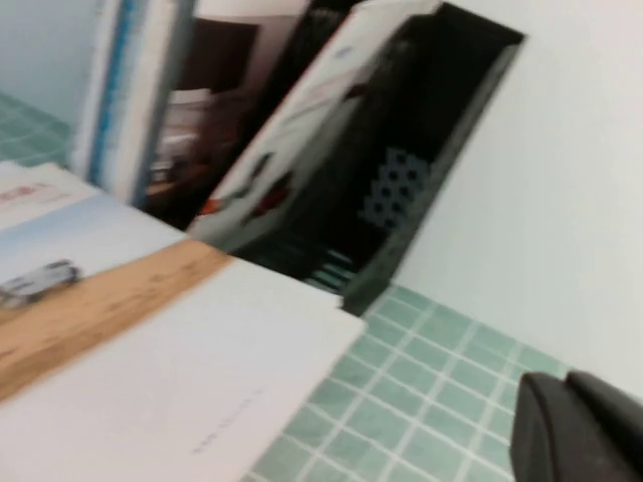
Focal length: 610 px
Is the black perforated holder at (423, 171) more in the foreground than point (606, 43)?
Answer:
No
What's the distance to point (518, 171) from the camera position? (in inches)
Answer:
21.0 inches
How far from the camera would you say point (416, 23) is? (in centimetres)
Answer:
49.4 centimetres
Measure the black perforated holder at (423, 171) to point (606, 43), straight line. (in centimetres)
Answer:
17.4 centimetres
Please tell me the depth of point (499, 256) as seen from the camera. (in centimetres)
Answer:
56.4 centimetres
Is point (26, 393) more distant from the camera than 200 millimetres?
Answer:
Yes
